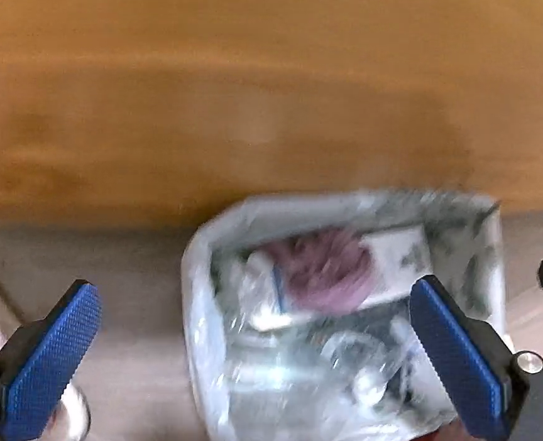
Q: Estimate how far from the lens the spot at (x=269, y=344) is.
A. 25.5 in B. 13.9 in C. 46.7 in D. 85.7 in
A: B.
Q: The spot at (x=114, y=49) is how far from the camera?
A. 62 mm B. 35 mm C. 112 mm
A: C.
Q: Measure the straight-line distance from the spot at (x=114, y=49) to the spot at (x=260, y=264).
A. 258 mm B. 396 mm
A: A.
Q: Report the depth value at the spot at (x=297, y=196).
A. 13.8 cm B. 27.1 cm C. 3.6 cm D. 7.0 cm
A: B.
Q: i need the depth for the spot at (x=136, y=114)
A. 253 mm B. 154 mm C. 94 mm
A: B.
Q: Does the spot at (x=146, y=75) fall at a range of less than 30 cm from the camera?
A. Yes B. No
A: A.
